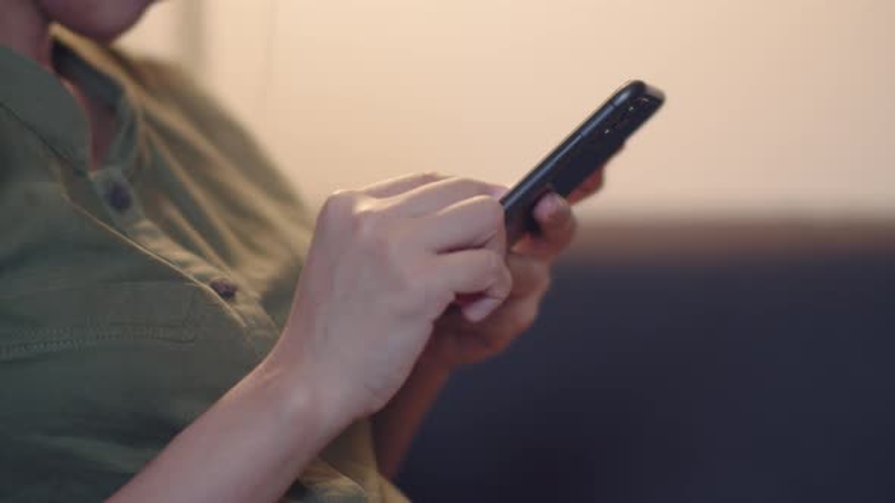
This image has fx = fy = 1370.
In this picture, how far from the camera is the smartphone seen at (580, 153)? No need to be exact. Its depth is about 71 cm.
